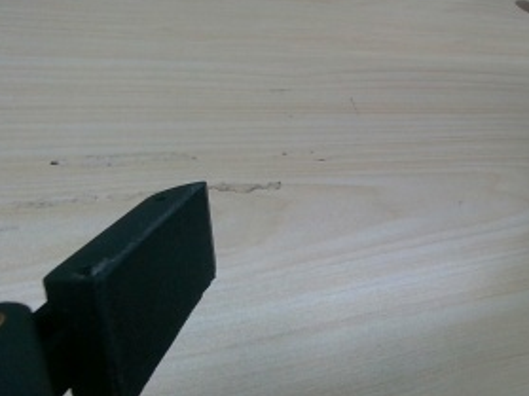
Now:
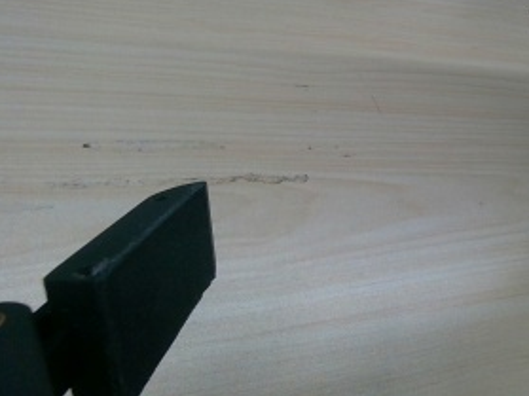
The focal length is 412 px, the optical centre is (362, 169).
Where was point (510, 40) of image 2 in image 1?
[495, 33]
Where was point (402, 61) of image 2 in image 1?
[382, 60]
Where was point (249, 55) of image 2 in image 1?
[224, 62]
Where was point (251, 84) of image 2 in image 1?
[225, 91]
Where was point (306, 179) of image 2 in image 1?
[279, 185]
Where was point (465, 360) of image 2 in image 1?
[440, 365]
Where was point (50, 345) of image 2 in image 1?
on the gripper
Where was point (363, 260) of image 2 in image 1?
[336, 266]
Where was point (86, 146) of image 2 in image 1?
[53, 164]
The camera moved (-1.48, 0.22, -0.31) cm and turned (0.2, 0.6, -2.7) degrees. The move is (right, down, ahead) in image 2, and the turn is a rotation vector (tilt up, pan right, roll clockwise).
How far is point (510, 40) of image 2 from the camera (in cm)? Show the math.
Same point in image 1: (495, 33)
Lens distortion: small
Corrected for the turn = (495, 33) rotated by (-0.2, -0.6, 2.7) degrees = (496, 41)
Shift in x = 496 − 510 = -14 px
Pixels from centre = 496 − 362 = 134 px
Depth = (focal length × move right − pixels from centre × move ahead) ÷ shift = (412 × (-1.48) − 134 × (-0.31)) ÷ (-14) = (-609.76 − (-41.54)) ÷ (-14) = -568.22 ÷ (-14) = 40.6 cm
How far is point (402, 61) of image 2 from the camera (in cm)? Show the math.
Same point in image 1: (382, 60)
Lens distortion: small
Corrected for the turn = (382, 60) rotated by (-0.2, -0.6, 2.7) degrees = (383, 63)
Shift in x = 383 − 402 = -19 px
Pixels from centre = 383 − 362 = 21 px
Depth = (focal length × move right − pixels from centre × move ahead) ÷ shift = (412 × (-1.48) − 21 × (-0.31)) ÷ (-19) = (-609.76 − (-6.51)) ÷ (-19) = -603.25 ÷ (-19) = 31.8 cm
